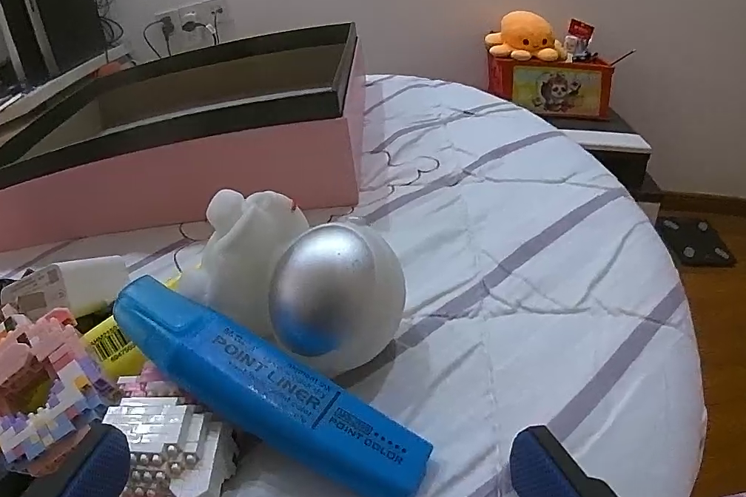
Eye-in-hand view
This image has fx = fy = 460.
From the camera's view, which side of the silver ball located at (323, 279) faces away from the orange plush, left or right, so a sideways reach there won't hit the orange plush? Left
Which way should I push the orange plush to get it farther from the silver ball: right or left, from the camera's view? Right
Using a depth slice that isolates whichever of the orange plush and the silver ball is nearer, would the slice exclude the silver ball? No
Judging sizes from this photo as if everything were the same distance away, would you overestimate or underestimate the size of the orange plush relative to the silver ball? Underestimate
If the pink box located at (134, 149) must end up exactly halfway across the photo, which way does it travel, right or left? Right
